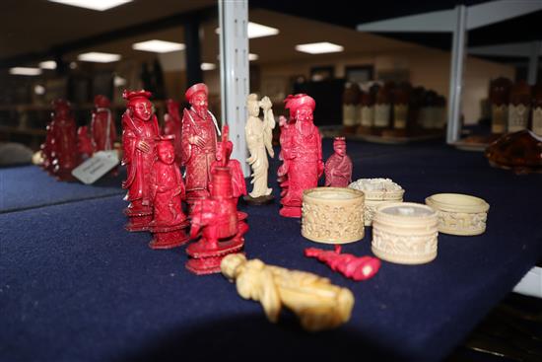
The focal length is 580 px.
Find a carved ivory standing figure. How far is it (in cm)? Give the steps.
Position in the image: (290, 292)
Endpoints: (221, 266), (349, 315)
Size in the image = √((349 - 221)² + (315 - 266)²) = 137 px
Real size ≈ 8.1 cm
Depth = focal length · real size / size in the image = 580 · 8.1 / 137 = 34.3 cm
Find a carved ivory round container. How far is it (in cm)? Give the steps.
Position in the image: (405, 233)
Endpoints: (372, 227), (436, 239)
Size in the image = √((436 - 372)² + (239 - 227)²) = 65 px
Real size ≈ 4.5 cm
Depth = focal length · real size / size in the image = 580 · 4.5 / 65 = 40.2 cm
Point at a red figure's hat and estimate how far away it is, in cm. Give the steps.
Position in the image: (299, 103)
Endpoints: (285, 103), (314, 101)
Size in the image = √((314 - 285)² + (103 - 101)²) = 29 px
Real size ≈ 2.7 cm
Depth = focal length · real size / size in the image = 580 · 2.7 / 29 = 54.0 cm
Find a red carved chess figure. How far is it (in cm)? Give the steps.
Position in the image: (138, 157)
Endpoints: (138, 230), (139, 91)
Size in the image = √((139 - 138)² + (230 - 91)²) = 139 px
Real size ≈ 12.1 cm
Depth = focal length · real size / size in the image = 580 · 12.1 / 139 = 50.5 cm
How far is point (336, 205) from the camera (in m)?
0.432
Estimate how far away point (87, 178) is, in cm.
72.1
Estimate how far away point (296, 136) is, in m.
0.528
